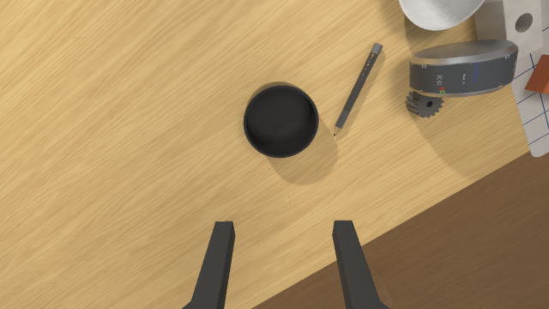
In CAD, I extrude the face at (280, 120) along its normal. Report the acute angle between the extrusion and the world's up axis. 0 degrees
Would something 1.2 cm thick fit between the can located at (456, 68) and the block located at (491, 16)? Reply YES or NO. NO
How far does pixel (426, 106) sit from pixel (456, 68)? 7.3 cm
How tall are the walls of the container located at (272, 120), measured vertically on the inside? 2.7 cm
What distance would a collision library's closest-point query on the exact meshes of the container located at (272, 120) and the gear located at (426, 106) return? 11.0 cm
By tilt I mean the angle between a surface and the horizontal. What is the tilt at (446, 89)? 47 degrees
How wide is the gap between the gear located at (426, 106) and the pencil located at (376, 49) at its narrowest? 5.7 cm
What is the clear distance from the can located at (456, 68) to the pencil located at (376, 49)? 3.0 cm
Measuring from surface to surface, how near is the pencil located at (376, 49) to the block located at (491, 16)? 10.0 cm
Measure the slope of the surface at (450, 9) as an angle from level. 40 degrees
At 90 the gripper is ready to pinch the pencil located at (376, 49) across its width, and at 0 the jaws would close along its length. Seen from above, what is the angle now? 68 degrees
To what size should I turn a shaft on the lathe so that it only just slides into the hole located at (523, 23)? 1.7 cm
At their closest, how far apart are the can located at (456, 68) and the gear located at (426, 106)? 0.5 cm
